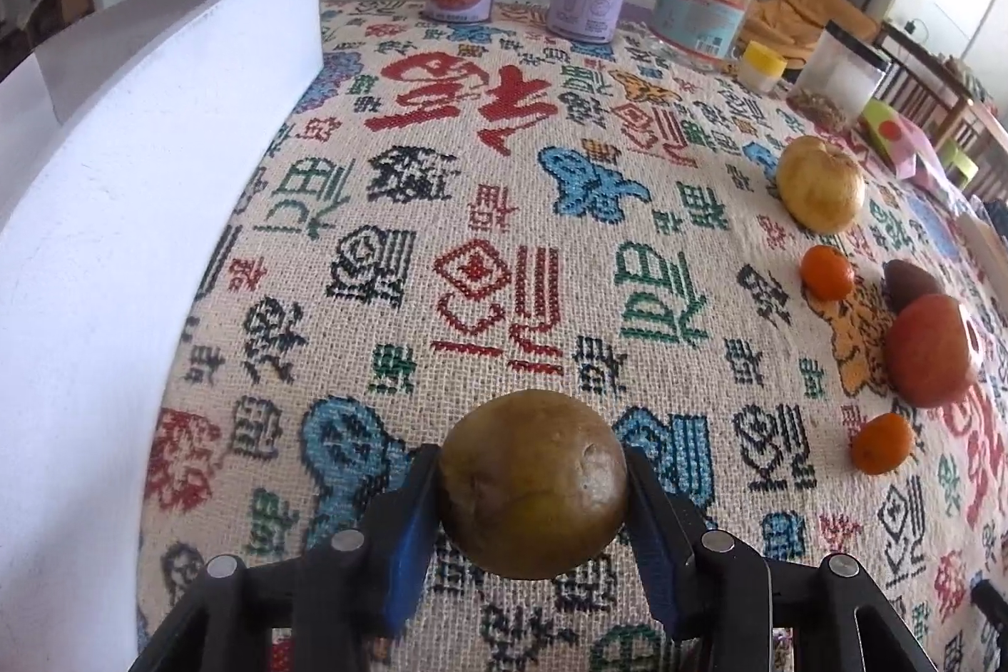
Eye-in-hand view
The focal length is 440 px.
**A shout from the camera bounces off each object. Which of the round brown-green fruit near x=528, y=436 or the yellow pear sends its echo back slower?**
the yellow pear

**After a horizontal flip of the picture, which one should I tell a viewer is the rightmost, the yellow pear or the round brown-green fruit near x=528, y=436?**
the round brown-green fruit

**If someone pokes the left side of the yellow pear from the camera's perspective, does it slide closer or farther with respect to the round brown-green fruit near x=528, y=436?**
farther

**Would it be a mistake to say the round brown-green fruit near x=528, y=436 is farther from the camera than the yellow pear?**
yes

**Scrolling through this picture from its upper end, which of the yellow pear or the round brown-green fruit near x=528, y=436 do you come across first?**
the yellow pear

